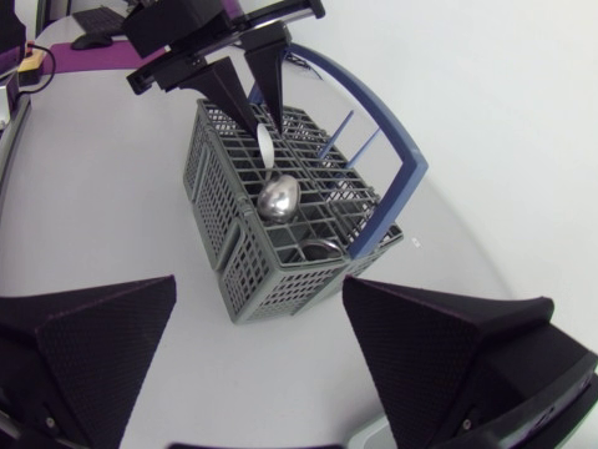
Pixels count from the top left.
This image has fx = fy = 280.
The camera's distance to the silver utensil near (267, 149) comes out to twenty-three centimetres.
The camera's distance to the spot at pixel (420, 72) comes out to sixty-seven centimetres.
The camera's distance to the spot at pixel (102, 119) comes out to thirty-six centimetres.
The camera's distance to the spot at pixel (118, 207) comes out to twenty-eight centimetres.
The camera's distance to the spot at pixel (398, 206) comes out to eighteen centimetres.
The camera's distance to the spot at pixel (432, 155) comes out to seventy-one centimetres.
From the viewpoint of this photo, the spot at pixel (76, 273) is twenty-one centimetres away.
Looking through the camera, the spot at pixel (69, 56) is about forty-three centimetres away.
